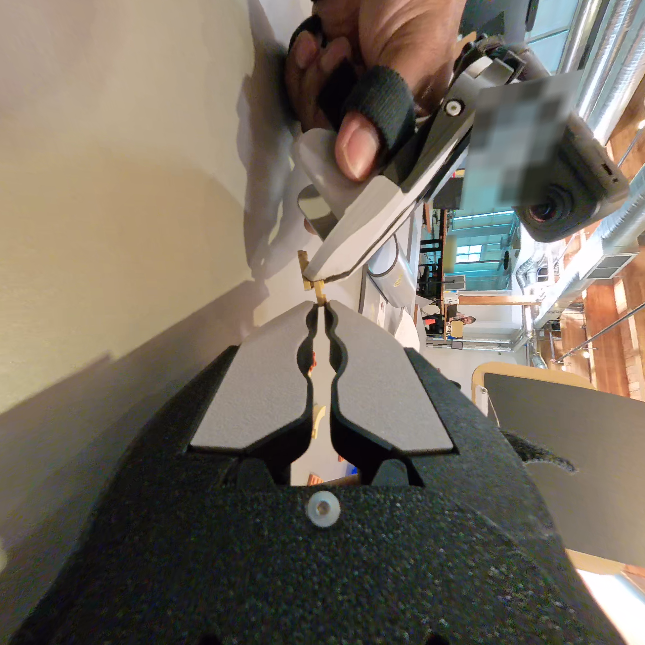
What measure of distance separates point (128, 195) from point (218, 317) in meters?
0.057

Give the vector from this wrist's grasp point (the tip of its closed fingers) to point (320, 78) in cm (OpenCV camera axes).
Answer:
(-0.1, -12.1, 0.1)

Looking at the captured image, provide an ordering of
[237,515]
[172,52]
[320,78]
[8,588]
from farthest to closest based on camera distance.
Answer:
[320,78] > [172,52] > [8,588] > [237,515]

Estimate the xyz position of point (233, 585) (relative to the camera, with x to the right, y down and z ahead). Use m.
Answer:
(-0.013, 0.040, 0.041)

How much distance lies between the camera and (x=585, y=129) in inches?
5.57

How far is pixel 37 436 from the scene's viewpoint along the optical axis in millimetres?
73

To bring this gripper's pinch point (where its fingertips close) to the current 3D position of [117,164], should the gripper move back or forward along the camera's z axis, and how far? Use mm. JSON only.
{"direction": "back", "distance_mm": 56}

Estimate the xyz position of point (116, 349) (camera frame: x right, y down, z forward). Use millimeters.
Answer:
(-68, 9, 90)

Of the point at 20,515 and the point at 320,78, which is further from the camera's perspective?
the point at 320,78

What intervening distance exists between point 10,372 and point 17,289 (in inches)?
0.83

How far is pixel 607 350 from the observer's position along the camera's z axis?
4258 millimetres

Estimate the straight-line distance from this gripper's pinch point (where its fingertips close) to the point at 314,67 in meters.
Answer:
0.128

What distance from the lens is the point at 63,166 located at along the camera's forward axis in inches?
3.01

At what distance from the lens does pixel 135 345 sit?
3.75 inches

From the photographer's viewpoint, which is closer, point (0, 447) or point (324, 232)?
point (0, 447)

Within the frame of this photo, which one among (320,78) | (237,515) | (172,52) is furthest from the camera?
(320,78)

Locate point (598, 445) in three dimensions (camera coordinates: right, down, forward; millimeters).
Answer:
(528, 236, 518)

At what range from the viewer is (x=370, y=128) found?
11.4 centimetres

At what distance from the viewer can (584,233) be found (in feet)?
14.669

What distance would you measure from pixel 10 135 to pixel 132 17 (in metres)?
0.063

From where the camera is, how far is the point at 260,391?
0.078 m

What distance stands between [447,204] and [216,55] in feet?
11.210

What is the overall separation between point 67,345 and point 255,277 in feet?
0.290

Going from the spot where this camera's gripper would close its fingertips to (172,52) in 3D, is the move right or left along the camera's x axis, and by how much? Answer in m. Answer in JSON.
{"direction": "left", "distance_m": 0.057}

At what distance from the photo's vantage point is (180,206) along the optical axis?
109 millimetres

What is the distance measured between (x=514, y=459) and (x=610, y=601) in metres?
5.563

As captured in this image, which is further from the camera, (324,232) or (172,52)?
(324,232)
